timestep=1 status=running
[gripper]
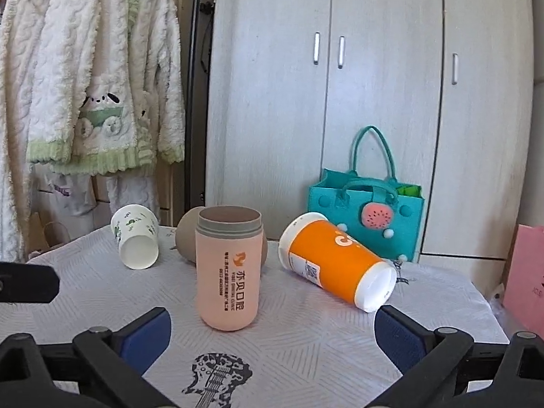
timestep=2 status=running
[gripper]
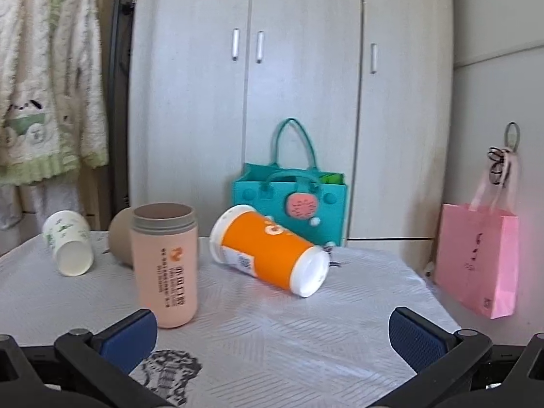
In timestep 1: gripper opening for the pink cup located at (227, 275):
5.9 cm
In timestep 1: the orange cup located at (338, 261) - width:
6.9 cm
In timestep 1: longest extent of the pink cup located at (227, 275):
12.1 cm
